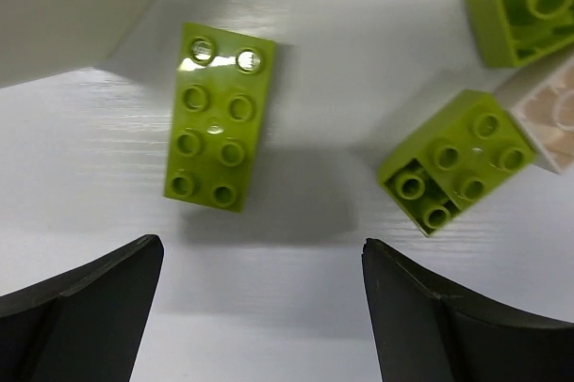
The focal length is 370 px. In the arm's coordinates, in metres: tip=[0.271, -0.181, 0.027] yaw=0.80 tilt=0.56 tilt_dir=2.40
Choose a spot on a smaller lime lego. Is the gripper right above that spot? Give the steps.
Smaller lime lego: at (461, 160)
Spot straight below the gripper: (259, 231)
Gap right in the image ≈ 0.072 m
Gap up in the image ≈ 0.038 m
Image right, in the arm's axes = (cos(yaw), sin(yaw)) = (cos(0.80), sin(0.80)) = (0.697, 0.717)
Image up, in the arm's axes = (-sin(yaw), cos(yaw)) = (-0.717, 0.697)
Move = gap right × image right + gap up × image up = 0.072 × (0.697, 0.717) + 0.038 × (-0.717, 0.697) = (0.023, 0.078) m
Target = tip + move = (0.271, -0.181) + (0.023, 0.078) = (0.294, -0.103) m
Length of the move = √(0.023² + 0.078²) = 0.081 m
Lined up (within 0.02 m)? 0.081 ≥ 0.02, so no
